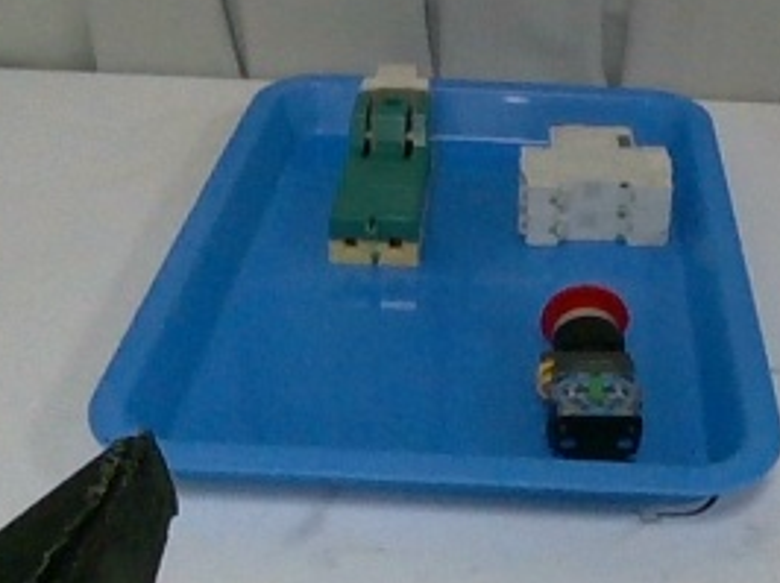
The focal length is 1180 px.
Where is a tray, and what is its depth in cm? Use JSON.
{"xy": [274, 364], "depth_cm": 51.3}
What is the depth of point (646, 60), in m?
0.725
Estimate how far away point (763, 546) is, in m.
0.434
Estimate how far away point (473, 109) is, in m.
0.686
